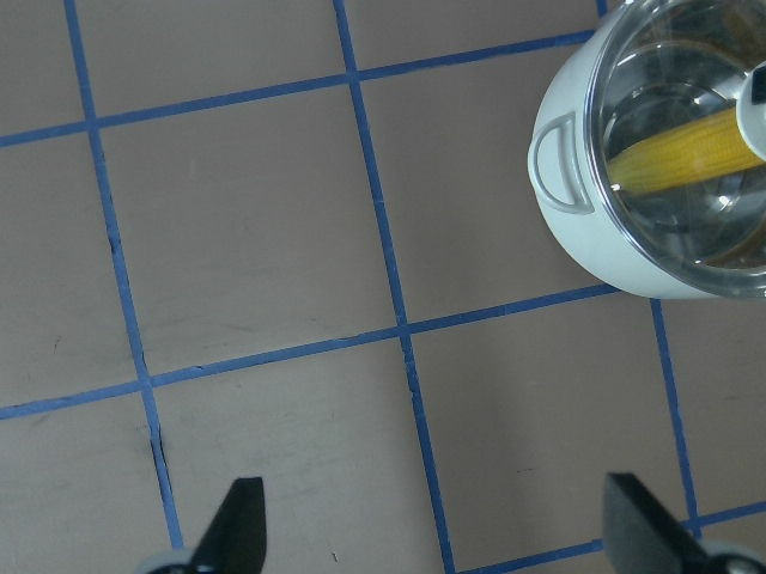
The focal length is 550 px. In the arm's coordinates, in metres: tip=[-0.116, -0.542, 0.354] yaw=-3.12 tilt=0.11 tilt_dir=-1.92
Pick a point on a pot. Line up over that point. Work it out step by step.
Pot: pixel (563, 240)
Going straight down, the gripper lands at: (384, 350)
Gap right in the picture ≈ 0.154 m
Gap up in the picture ≈ 0.097 m
Picture right, in the arm's axes = (cos(yaw), sin(yaw)) = (cos(-3.12), sin(-3.12)) = (-1.000, -0.022)
Picture up, in the arm's axes = (-sin(yaw), cos(yaw)) = (0.022, -1.000)
Move = gap right · picture right + gap up · picture up = 0.154 · (-1.000, -0.022) + 0.097 · (0.022, -1.000) = (-0.152, -0.100) m
Target = tip + move = (-0.116, -0.542) + (-0.152, -0.100) = (-0.268, -0.642) m
Length of the move = √((-0.152)² + (-0.100)²) = 0.182 m
Lined up before the move (within 0.02 m)? 0.182 ≥ 0.02, so no
